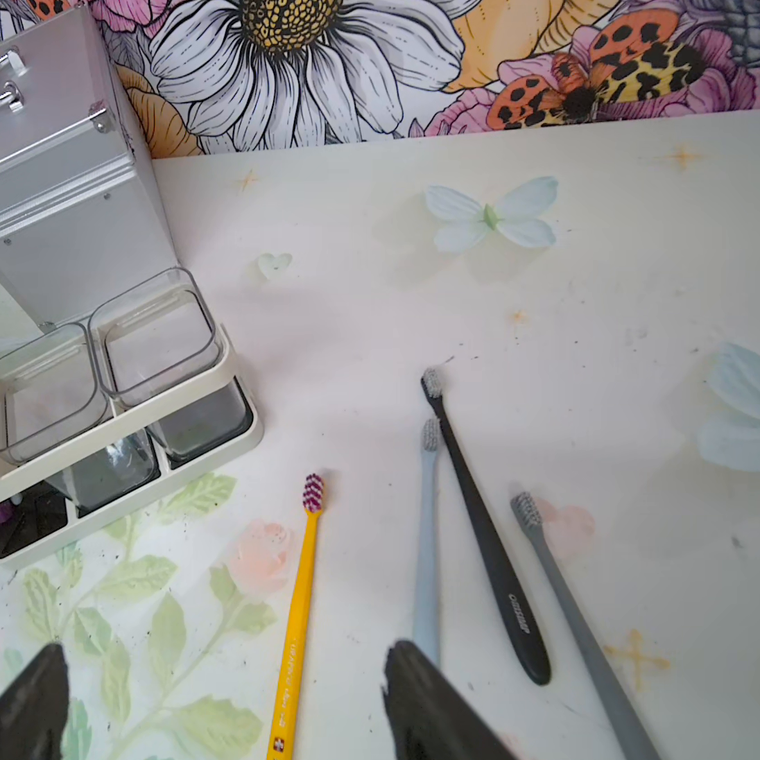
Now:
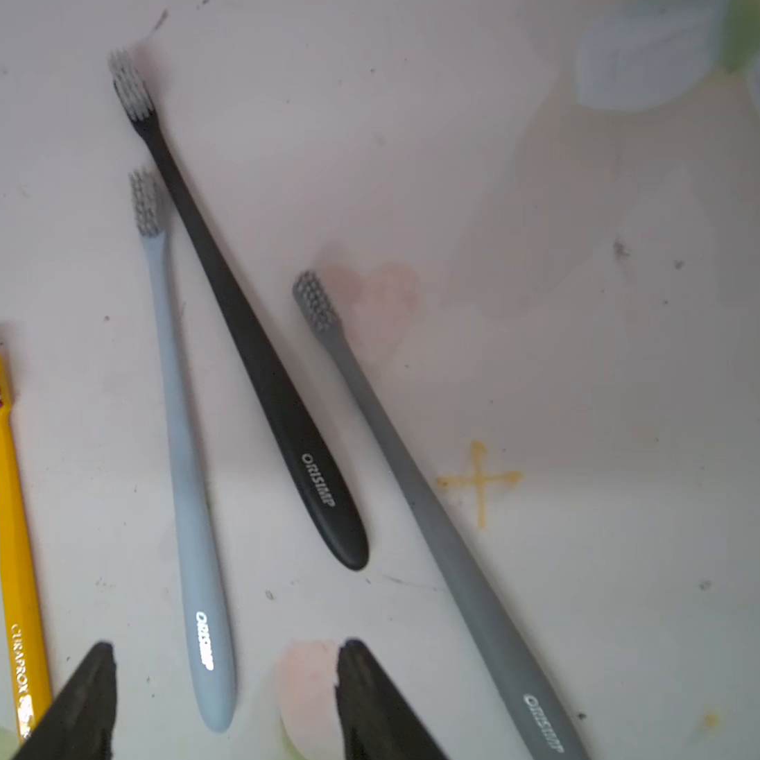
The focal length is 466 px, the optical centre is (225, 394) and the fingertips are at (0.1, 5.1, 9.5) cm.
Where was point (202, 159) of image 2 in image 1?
[464, 424]
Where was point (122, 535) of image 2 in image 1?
[372, 610]
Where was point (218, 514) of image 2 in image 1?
[442, 617]
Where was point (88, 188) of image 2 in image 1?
[391, 420]
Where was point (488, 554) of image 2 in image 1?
[644, 712]
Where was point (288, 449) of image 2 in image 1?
[498, 589]
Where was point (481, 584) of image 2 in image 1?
[640, 733]
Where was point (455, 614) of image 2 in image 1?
[617, 748]
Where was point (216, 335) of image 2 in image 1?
[458, 512]
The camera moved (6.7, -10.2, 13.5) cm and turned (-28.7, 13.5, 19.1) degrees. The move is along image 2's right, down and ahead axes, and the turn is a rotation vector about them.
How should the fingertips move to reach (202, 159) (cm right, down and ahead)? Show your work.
In image 1: (464, 424)
Lens distortion: small
Without the rotation = (464, 424) rotated by (28.7, -13.5, -19.1) degrees = (317, 119)
Shift in x = 317 - 202 = 115 px
Pixels from centre = 317 - 225 = 92 px
Depth = (focal length × move right - pixels from centre × move ahead) / shift = (466 × 6.7 - 92 × 13.5) / 115 = (3122.2 - 1242) / 115 = 1880.2 / 115 = 16.3 cm
Right of the camera ≈ -0.8 cm
Down from the camera ≈ -7.7 cm
Offset = (right, down, depth) - fingertips = (-0.8, -7.7, 16.3) - (0.1, 5.1, 9.5) = (-0.9, -12.8, 6.8) cm
If I closed now, would that point be between the fingertips? no
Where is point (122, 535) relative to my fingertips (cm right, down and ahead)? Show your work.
In image 1: (372, 610)
Lens distortion: small
Without the rotation = (372, 610) rotated by (28.7, -13.5, -19.1) degrees = (269, 327)
Shift in y = 327 - 535 = -208 px
Pixels from centre = 327 - 394 = -67 px
Depth = (focal length × move down - pixels from centre × move ahead) / shift = (466 × (-10.2) - (-67) × 13.5) / (-208) = (-4753.2 - (-904.5)) / (-208) = -3848.7 / (-208) = 18.5 cm
Right of the camera ≈ -4.1 cm
Down from the camera ≈ 5.2 cm
Offset = (right, down, depth) - fingertips = (-4.1, 5.2, 18.5) - (0.1, 5.1, 9.5) = (-4.2, 0.1, 9.0) cm
If I closed now, would that point be between the fingertips? no
